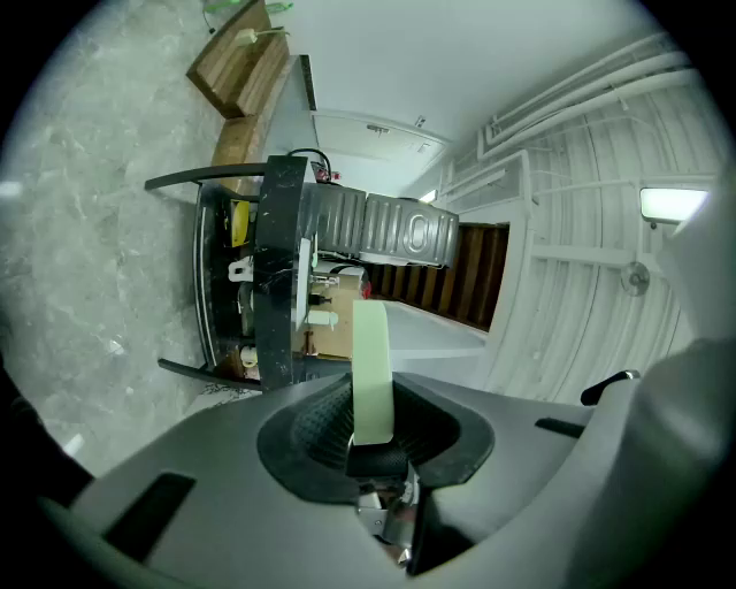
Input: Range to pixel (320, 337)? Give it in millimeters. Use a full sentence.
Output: The range from the camera to pixel (320, 337) is 1223mm.
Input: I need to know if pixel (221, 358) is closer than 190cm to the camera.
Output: yep
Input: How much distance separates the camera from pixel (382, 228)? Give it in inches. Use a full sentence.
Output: Seen from the camera, pixel (382, 228) lies at a depth of 54.7in.
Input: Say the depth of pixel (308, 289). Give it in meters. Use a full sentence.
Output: Relative to the camera, pixel (308, 289) sits at a depth of 1.061m.
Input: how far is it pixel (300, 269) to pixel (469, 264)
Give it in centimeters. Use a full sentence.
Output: The Euclidean distance from pixel (300, 269) to pixel (469, 264) measures 206.7cm.
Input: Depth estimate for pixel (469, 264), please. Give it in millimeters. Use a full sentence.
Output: The range from the camera to pixel (469, 264) is 2049mm.
